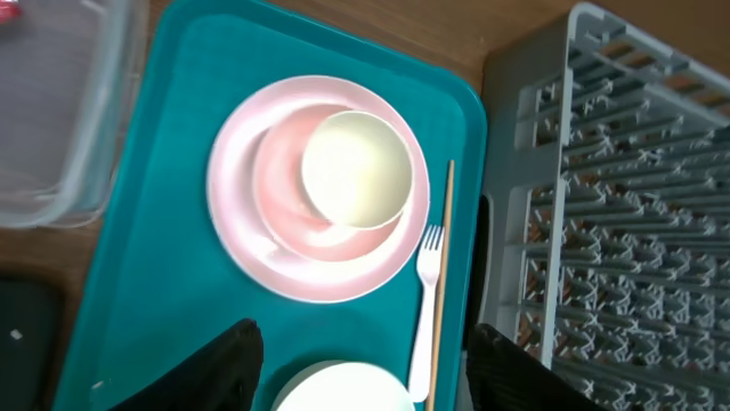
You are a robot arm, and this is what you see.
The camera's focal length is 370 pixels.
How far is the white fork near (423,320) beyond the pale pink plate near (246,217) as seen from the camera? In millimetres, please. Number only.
51
